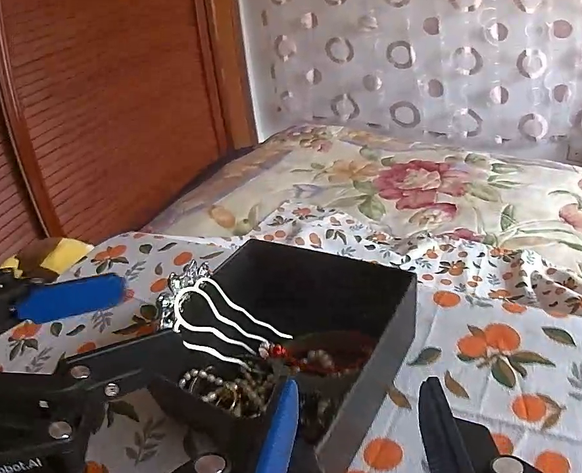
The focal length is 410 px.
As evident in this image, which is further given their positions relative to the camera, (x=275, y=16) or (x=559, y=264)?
(x=275, y=16)

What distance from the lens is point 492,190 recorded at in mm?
979

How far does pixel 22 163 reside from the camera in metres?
0.764

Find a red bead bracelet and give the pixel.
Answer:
[335,359]

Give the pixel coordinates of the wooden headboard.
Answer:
(32, 42)

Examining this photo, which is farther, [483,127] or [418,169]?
[483,127]

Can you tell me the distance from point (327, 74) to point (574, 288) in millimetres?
1805

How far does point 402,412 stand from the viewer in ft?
0.696

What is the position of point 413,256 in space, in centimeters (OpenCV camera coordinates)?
(23.2, 3.6, 74.8)

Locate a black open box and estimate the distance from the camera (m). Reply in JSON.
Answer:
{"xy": [361, 405], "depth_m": 0.183}

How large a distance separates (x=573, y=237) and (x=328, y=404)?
2.732ft

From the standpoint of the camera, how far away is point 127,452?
21.9 centimetres

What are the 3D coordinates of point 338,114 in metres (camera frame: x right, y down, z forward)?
(0.243, -0.676, 2.165)

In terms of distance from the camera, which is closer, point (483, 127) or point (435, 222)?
point (435, 222)

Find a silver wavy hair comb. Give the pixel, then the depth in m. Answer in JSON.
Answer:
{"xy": [223, 318], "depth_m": 0.253}

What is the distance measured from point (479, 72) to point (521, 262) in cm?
138.2

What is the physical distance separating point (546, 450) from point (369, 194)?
92.6 centimetres

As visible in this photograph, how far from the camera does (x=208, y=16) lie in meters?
1.187

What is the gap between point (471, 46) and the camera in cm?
163.8

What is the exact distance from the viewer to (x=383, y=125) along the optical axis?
207.5 centimetres

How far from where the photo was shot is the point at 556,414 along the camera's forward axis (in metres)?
0.182
